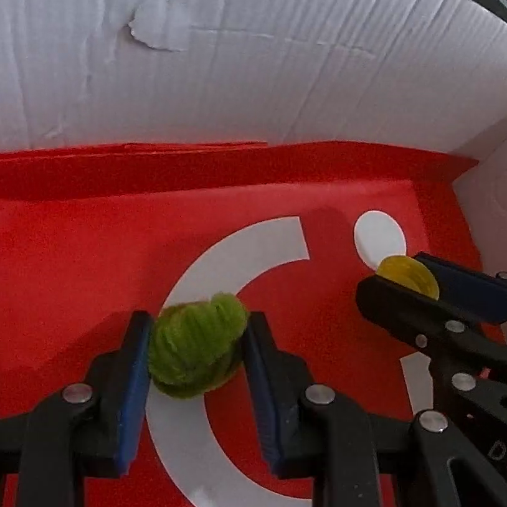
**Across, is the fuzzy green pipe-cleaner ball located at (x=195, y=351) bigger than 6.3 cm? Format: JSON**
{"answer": false}

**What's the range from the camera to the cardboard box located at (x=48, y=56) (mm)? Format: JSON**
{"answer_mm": 89}

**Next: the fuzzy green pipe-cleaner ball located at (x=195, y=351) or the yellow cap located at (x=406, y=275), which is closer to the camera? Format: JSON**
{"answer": "fuzzy green pipe-cleaner ball"}

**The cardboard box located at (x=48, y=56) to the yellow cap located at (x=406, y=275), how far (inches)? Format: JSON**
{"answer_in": 6.2}

